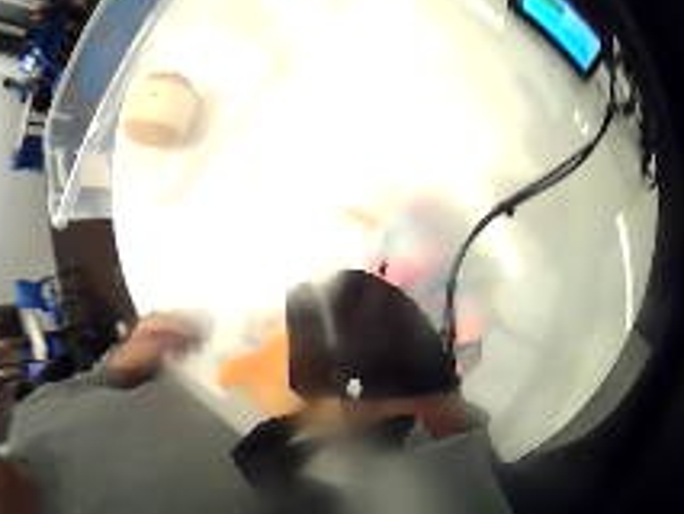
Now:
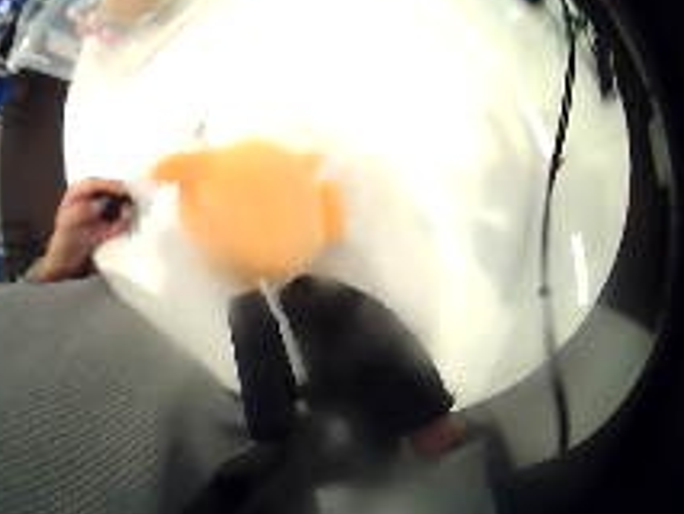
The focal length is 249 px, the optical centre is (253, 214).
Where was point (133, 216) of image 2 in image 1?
[197, 339]
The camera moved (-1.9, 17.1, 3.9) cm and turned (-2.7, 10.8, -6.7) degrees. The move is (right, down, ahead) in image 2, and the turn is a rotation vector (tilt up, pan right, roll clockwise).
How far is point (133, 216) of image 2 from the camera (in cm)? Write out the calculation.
Same point in image 1: (197, 339)
Lens distortion: too large to triangulate
Depth by eye ≈ 32.7 cm
